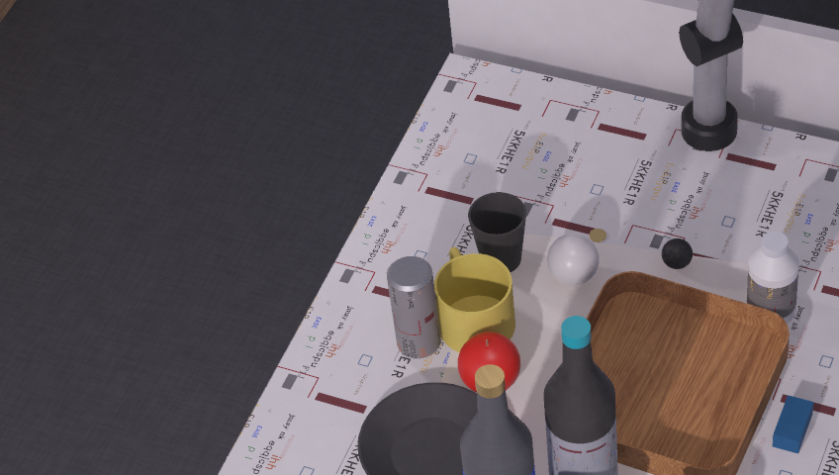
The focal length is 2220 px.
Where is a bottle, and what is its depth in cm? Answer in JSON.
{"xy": [774, 276], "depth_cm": 255.6}
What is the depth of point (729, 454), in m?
2.507
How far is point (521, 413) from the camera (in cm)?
257.3
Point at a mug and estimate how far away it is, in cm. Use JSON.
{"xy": [473, 298], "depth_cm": 268.6}
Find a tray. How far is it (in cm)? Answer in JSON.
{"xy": [685, 372], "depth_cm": 258.7}
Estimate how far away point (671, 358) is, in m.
2.602
